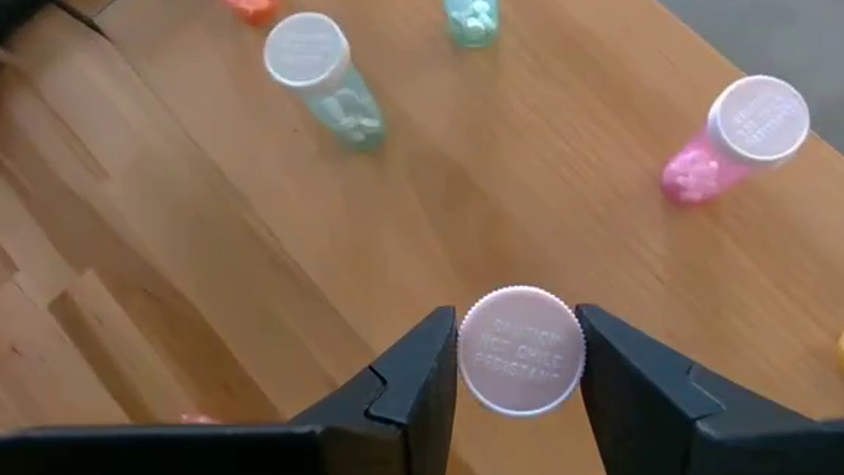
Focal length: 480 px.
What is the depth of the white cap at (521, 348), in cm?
9.5
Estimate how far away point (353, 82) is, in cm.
17.1
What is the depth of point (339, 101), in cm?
17.2
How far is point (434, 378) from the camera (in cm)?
7.3
